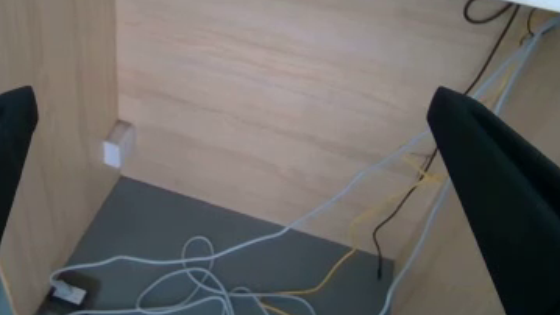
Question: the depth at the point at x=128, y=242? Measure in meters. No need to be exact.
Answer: It's 1.26 meters away.

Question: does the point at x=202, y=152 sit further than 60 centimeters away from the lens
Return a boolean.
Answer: true

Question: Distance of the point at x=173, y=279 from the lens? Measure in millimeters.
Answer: It's about 1226 millimeters away.

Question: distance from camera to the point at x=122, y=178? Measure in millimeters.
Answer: Its depth is about 1364 millimeters.

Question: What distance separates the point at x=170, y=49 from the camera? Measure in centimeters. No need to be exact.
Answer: Roughly 103 centimeters.

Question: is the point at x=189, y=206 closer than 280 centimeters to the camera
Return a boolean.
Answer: true

